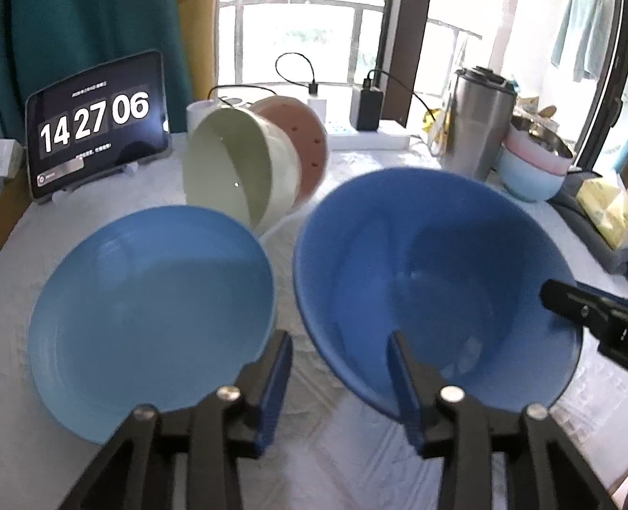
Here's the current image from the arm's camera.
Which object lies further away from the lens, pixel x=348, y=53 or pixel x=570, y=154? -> pixel x=348, y=53
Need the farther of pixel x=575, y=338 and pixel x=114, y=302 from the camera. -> pixel x=114, y=302
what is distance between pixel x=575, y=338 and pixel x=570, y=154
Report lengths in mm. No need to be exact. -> around 355 mm
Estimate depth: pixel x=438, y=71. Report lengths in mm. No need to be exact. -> around 1751 mm
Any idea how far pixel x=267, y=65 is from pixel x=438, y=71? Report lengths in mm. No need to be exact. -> around 1266 mm
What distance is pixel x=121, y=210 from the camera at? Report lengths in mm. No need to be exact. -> around 288 mm
